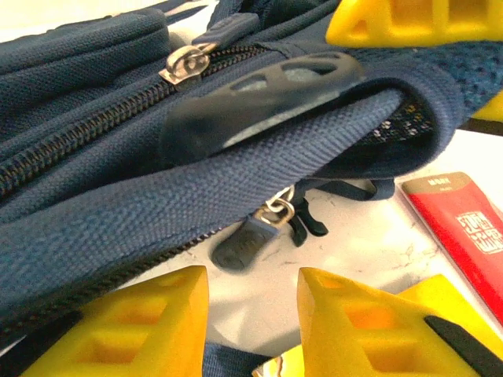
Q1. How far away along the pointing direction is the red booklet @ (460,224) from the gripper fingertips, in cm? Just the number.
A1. 13.8

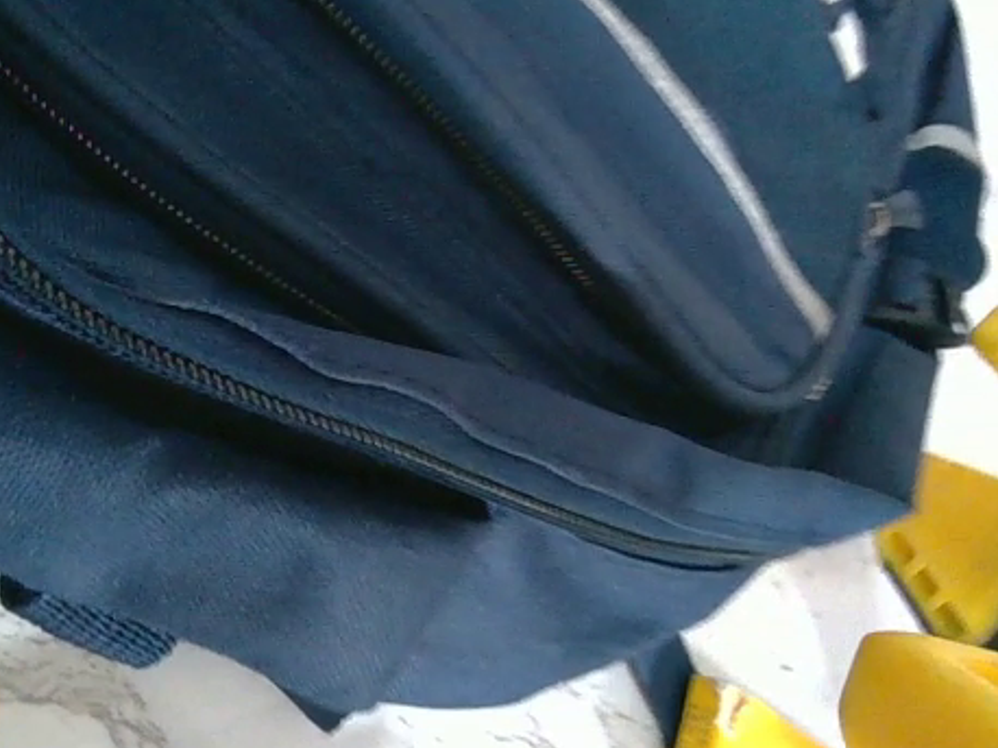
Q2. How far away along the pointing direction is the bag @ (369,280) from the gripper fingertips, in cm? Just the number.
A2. 5.6

